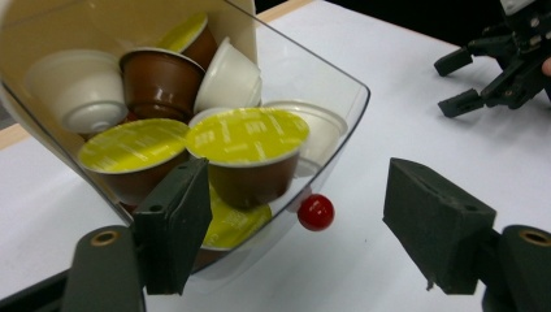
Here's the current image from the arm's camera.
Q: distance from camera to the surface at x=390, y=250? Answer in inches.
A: 9.4 inches
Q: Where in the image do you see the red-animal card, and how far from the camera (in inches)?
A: Red-animal card not found
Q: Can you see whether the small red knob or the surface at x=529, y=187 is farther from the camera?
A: The surface at x=529, y=187
